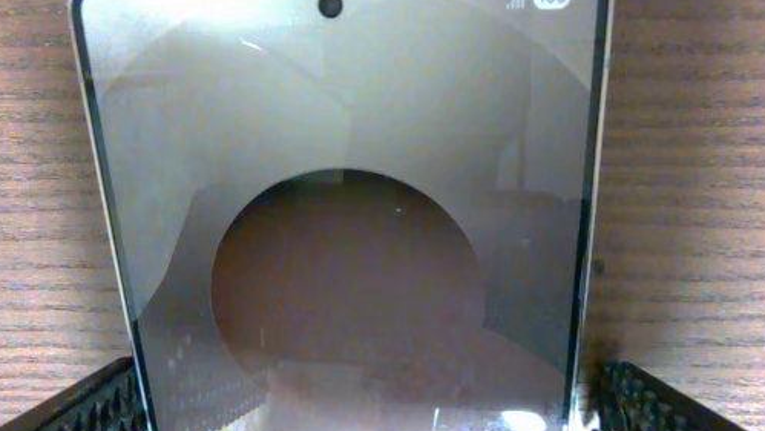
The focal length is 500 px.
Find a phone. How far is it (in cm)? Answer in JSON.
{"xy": [345, 111], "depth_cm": 7.4}
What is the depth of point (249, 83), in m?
0.07
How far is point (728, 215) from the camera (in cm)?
8.6
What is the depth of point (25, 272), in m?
0.09
